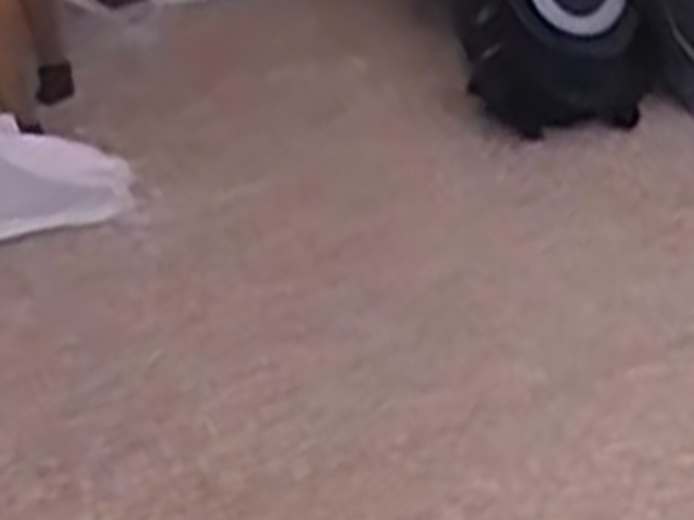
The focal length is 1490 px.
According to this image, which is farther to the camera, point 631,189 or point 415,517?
point 631,189

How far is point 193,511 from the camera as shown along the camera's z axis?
3.906 ft

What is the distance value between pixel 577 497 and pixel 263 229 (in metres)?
0.421

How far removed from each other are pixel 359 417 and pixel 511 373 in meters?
0.144

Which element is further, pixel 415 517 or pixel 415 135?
pixel 415 135

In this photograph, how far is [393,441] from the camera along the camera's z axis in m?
1.242

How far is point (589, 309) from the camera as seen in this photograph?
136.0 cm

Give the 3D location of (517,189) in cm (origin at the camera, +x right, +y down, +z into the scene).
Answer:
(17.3, -7.2, 151.0)

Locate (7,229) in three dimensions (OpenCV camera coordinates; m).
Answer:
(-0.332, -0.030, 1.475)

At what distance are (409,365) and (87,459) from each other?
28.8 cm

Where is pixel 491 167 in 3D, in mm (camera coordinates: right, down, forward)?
(149, -96, 1536)

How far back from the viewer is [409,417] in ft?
4.140

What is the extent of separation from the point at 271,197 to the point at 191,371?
219 millimetres

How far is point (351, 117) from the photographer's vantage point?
1.587 meters

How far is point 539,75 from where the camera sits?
1.566 meters

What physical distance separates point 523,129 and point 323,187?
23.9 cm

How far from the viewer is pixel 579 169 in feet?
5.026

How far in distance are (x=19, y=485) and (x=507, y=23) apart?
2.326ft

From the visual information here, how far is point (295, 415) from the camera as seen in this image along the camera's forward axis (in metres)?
1.266

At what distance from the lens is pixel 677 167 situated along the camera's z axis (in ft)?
5.031
